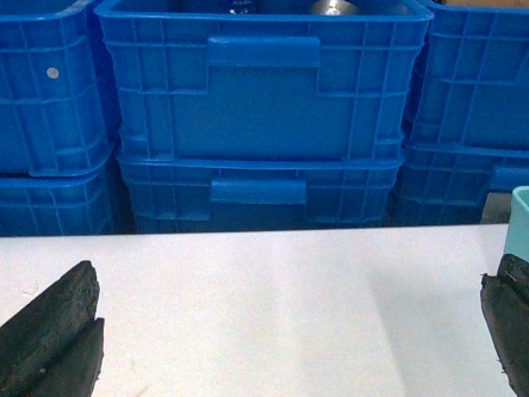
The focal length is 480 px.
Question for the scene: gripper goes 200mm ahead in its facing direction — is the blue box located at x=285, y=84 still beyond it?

Yes

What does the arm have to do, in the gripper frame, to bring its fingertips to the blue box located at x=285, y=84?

Right by 23mm, down by 107mm and forward by 368mm

